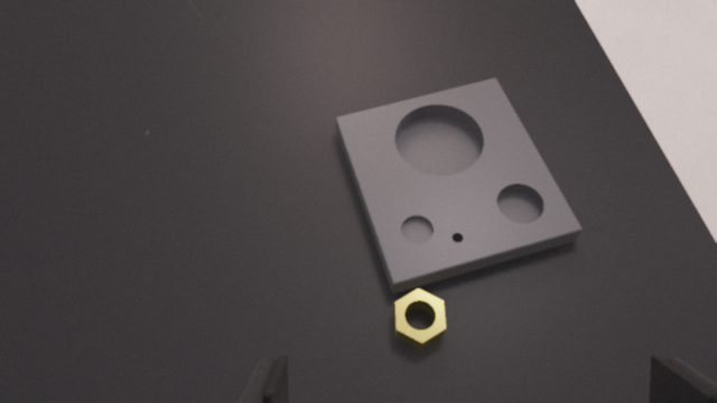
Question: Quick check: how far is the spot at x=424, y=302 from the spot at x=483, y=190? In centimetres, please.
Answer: 5.8

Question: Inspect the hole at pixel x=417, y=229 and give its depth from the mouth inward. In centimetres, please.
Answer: 0.3

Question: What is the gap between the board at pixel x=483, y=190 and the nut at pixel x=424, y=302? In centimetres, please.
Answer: 0.4

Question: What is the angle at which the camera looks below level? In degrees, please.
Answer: 59

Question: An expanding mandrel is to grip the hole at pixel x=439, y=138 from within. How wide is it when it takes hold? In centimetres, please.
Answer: 4.2

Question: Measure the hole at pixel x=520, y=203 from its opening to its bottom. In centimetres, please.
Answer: 0.7

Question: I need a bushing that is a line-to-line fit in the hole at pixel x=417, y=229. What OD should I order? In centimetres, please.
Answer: 1.4

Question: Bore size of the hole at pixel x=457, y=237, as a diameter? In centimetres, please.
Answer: 0.5

